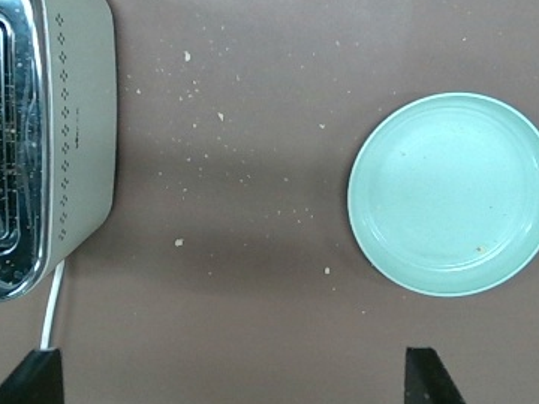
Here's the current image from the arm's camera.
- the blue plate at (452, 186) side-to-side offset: 19 cm to the right
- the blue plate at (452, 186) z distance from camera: 57 cm
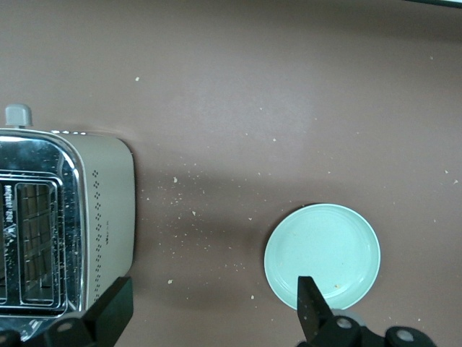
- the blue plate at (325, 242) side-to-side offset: 17 cm to the right
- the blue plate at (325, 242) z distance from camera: 49 cm
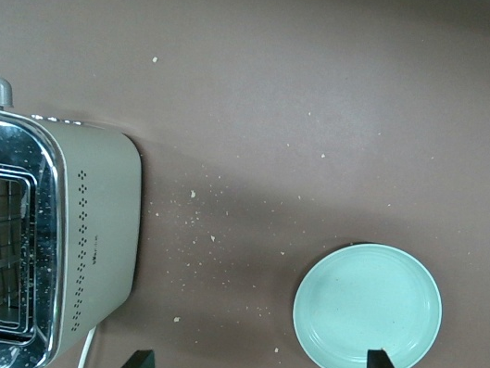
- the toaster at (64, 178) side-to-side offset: 18 cm to the left
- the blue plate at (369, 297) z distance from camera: 50 cm
